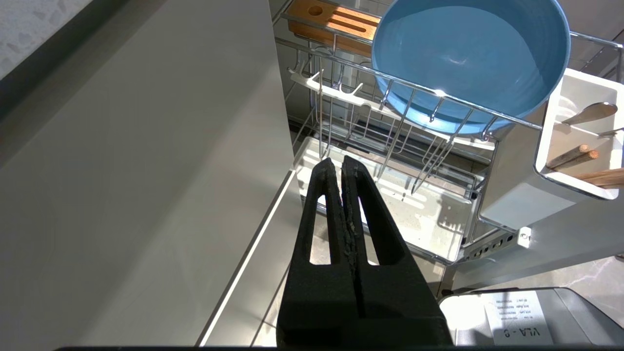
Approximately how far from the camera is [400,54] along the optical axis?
1.307 feet

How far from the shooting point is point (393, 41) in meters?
0.389

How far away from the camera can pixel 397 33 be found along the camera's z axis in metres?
0.382

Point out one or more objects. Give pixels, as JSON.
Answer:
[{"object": "spoon", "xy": [587, 113]}, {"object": "plate", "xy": [468, 58]}]

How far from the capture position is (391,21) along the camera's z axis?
37.2 cm

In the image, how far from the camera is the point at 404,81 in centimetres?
39.4

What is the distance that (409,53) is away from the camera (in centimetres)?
39.6

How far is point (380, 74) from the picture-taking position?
1.310ft
